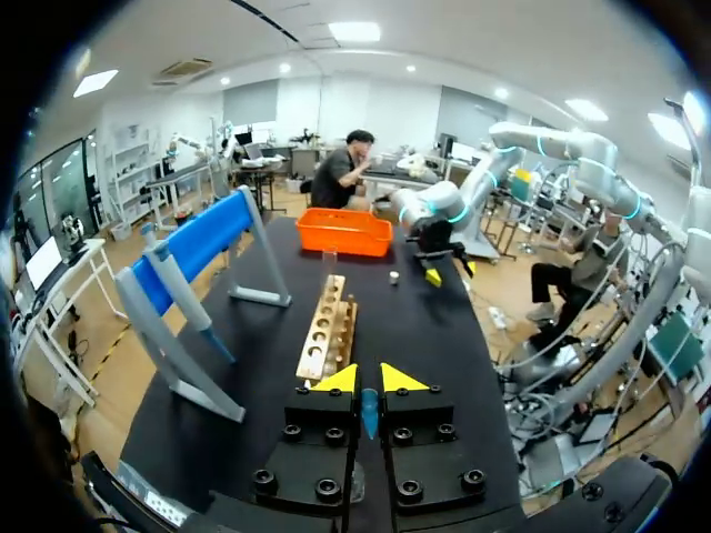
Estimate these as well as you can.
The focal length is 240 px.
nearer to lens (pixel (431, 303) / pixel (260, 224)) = Pixel (260, 224).
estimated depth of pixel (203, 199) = 313 cm.
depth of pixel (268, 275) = 60 cm.
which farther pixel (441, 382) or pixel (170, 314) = Pixel (170, 314).
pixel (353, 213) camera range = 79 cm.
